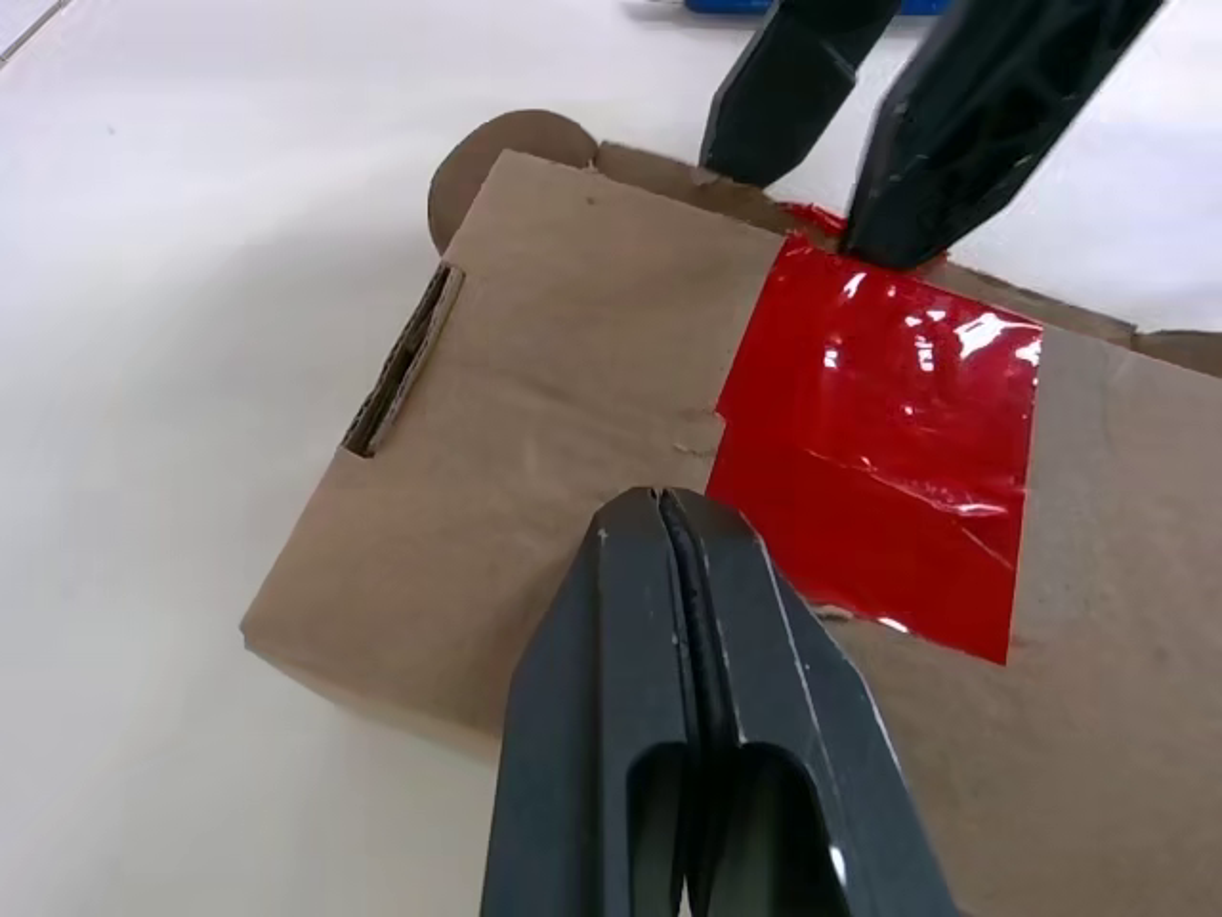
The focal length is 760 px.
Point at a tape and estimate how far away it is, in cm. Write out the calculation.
Position in the image: (900, 438)
Opposite edges: (722, 390), (1026, 491)
Size in pixels = √((1026 - 722)² + (491 - 390)²) = 320 px
Real size ≈ 4.6 cm
Depth = focal length · real size / size in pixels = 760 · 4.6 / 320 = 10.9 cm
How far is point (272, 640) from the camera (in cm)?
9.1
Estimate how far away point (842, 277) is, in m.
0.120
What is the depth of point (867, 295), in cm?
11.9
